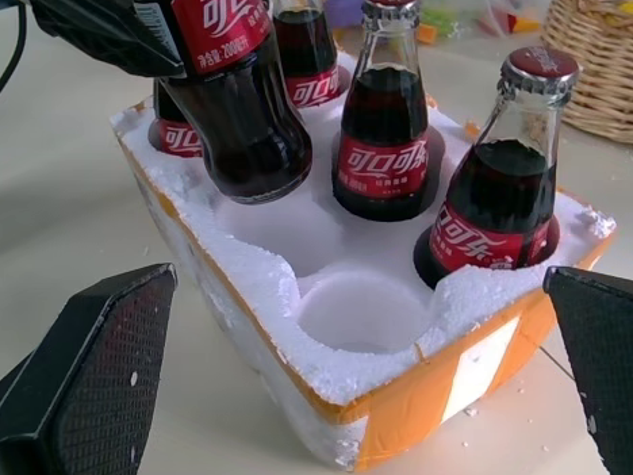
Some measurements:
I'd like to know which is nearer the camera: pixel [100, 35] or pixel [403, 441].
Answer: pixel [100, 35]
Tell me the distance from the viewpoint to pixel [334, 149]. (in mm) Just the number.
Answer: 312
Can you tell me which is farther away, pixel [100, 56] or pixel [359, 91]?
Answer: pixel [359, 91]
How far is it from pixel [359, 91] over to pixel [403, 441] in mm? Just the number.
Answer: 175
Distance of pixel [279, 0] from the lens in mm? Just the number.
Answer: 326
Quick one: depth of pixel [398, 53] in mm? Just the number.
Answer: 258
